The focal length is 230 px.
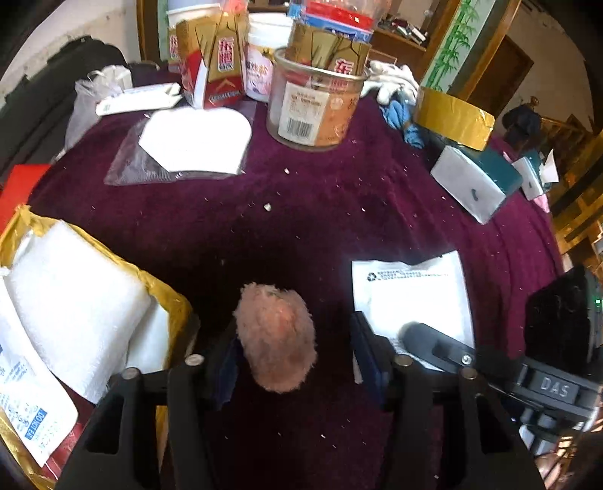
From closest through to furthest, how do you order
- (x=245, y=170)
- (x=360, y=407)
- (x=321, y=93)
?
(x=360, y=407) < (x=321, y=93) < (x=245, y=170)

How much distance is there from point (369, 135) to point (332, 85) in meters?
0.107

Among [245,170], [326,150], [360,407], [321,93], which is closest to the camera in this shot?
[360,407]

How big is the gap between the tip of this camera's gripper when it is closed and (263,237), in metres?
0.056

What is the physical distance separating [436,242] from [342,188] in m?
0.095

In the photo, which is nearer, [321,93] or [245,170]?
[321,93]

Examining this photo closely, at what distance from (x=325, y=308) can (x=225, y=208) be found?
3.78 inches

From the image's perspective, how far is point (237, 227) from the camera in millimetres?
151

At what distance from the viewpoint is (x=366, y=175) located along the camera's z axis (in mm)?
197

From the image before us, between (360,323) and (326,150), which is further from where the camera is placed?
(326,150)

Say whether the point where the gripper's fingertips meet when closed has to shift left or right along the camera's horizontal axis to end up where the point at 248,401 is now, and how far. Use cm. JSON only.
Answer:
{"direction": "left", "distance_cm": 2.7}

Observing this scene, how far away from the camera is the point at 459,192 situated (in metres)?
0.202

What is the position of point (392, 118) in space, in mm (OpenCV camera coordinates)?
(122, -178, 248)

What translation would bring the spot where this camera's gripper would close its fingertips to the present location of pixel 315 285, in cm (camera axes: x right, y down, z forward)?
(1.0, -1.5, 1.3)

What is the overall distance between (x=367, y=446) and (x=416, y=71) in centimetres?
119.5

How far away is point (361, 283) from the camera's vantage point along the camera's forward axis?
14.6 cm

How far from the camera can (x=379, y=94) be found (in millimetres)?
266

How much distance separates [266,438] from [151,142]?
25.2cm

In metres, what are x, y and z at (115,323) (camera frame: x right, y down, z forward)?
(-0.082, 0.031, 0.077)

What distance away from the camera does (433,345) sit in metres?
0.104

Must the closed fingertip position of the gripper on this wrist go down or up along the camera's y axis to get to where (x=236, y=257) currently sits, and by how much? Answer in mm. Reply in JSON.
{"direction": "up", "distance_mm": 33}

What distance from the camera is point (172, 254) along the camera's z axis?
134mm

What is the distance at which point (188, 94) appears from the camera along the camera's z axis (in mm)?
187

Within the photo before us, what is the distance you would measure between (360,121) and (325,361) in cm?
25.7

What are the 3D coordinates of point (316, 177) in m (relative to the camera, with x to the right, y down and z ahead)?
(0.014, -0.063, 0.183)

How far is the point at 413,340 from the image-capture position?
4.36 inches
